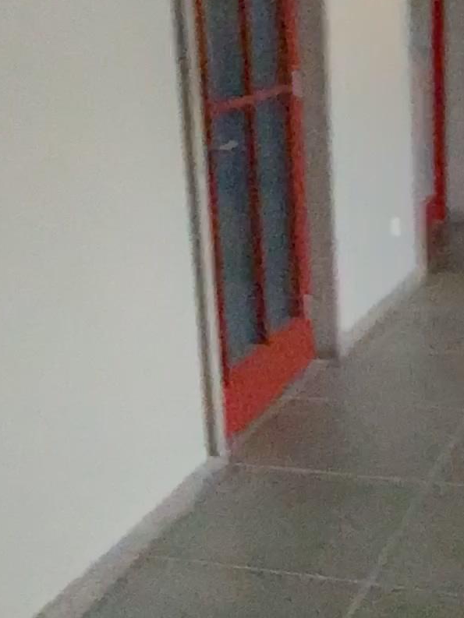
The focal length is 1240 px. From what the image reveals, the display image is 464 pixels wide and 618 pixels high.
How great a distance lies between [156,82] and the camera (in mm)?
3480

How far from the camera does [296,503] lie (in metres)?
3.63

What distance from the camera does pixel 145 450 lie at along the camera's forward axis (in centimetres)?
350

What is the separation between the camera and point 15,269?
282 centimetres

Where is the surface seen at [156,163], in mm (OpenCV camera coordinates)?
(-213, -409, 3509)

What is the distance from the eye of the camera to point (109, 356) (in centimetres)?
327

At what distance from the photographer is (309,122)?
477 cm

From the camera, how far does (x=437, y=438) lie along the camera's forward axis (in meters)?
4.07

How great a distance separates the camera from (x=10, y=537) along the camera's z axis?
2.83 metres

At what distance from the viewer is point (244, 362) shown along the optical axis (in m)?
4.34
